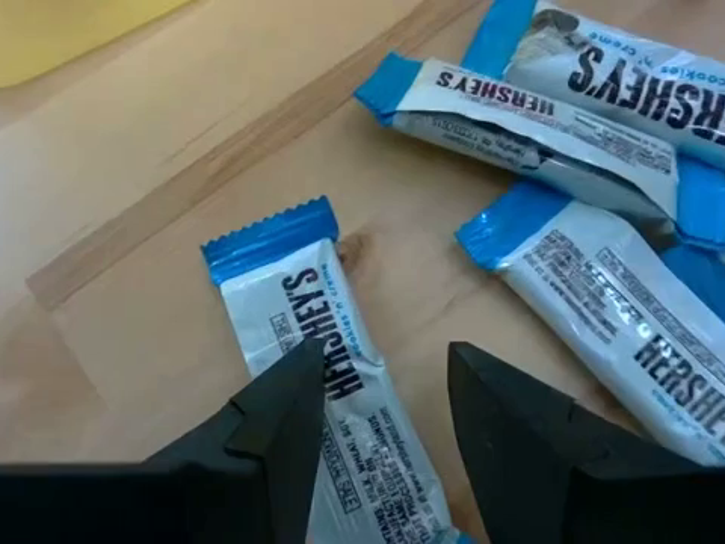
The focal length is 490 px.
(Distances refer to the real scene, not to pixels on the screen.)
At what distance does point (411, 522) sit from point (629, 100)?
115 mm

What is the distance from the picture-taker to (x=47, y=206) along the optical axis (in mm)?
126

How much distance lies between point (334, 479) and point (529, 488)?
0.138 feet

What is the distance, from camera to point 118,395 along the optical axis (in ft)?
0.370

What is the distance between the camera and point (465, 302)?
12.2cm

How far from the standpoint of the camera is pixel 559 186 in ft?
0.393

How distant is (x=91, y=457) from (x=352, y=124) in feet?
0.348

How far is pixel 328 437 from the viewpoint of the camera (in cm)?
10.0

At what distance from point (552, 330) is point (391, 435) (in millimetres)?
49

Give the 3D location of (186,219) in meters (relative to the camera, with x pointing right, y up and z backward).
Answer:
(-0.046, 0.014, -0.126)

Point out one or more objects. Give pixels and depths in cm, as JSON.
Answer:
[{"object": "yellow tub", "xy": [21, 30], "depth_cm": 12.3}, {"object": "table", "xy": [82, 241], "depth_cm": 12.3}]

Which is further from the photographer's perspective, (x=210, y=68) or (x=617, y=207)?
(x=210, y=68)

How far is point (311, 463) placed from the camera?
8.6 centimetres

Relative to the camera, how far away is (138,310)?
0.119m

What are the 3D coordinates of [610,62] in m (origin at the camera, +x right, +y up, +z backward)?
(0.065, 0.055, -0.131)

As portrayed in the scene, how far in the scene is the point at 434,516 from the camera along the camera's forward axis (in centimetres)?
9.7

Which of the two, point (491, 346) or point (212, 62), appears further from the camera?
point (212, 62)
